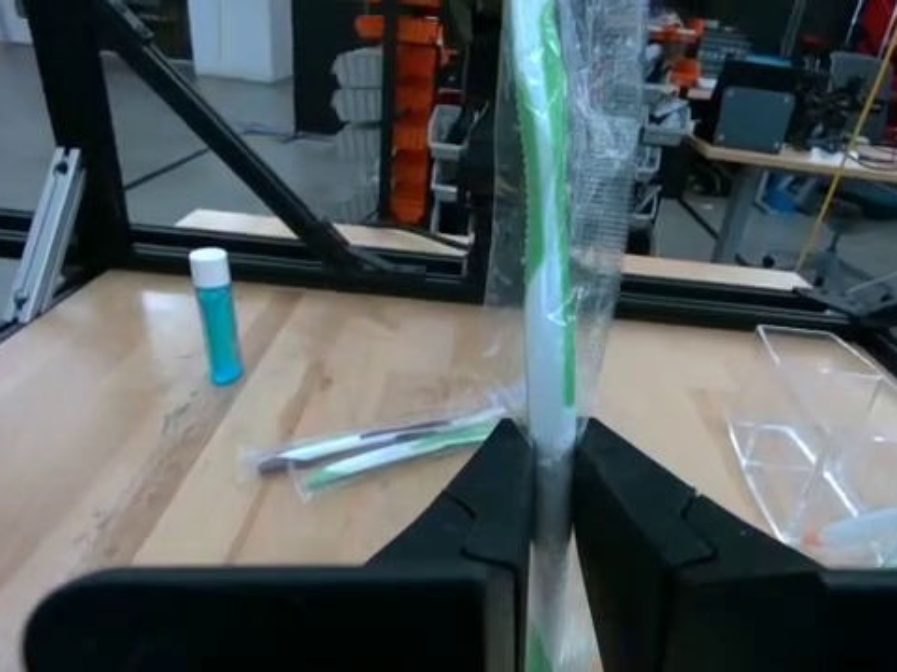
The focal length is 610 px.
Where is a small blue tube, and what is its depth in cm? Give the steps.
Position in the image: (217, 312)
Endpoints: (206, 249), (231, 383)
Size in pixels = sqrt((231 - 206)**2 + (383 - 249)**2) = 136 px
True size ~ 9.4 cm
Depth = focal length * true size / size in pixels = 610 * 9.4 / 136 = 42.2 cm
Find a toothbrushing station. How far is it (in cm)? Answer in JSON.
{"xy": [823, 448], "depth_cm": 42.3}
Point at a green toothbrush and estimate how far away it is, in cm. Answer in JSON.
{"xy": [541, 280], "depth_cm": 9.6}
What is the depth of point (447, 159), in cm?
206.2
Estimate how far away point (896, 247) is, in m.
3.273
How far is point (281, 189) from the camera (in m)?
0.522
